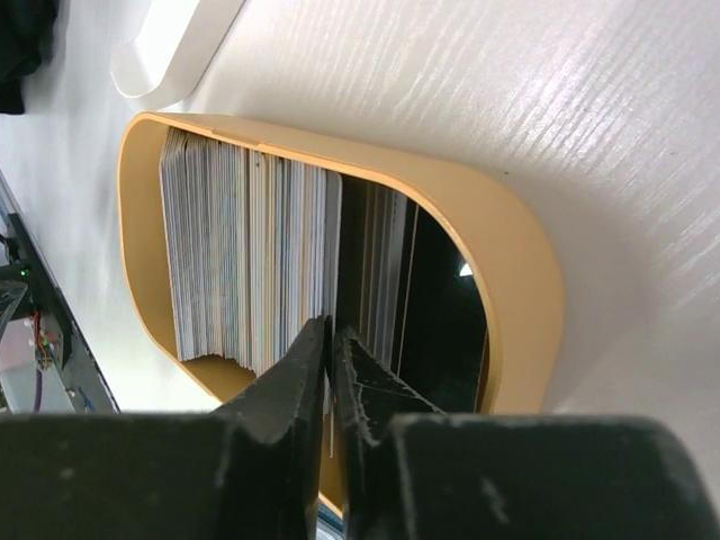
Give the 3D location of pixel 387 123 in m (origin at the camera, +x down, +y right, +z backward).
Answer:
(-0.047, 0.009, -0.157)

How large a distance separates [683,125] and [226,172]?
12.8 centimetres

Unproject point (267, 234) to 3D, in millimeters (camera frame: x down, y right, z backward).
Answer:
(-12, -30, -157)

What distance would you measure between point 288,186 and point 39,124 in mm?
404

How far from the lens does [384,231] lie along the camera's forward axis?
141mm

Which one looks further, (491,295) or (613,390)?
(613,390)

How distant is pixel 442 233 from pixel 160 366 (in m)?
0.26

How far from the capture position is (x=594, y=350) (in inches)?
4.97

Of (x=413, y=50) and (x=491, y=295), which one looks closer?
(x=491, y=295)

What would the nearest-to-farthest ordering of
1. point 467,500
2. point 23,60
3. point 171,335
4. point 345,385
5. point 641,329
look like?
point 467,500, point 345,385, point 641,329, point 171,335, point 23,60

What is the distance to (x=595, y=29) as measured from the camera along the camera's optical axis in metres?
0.11

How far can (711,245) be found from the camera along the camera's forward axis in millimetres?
106

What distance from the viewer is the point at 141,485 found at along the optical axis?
30mm

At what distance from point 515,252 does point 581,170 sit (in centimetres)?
3.0

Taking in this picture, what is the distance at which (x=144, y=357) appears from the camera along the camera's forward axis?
0.35 metres

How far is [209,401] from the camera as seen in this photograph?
0.29 metres

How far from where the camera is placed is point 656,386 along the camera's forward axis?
118 millimetres

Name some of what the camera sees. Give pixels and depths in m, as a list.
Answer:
- credit cards (241, 264): 0.170 m
- oval wooden tray (524, 296): 0.108 m
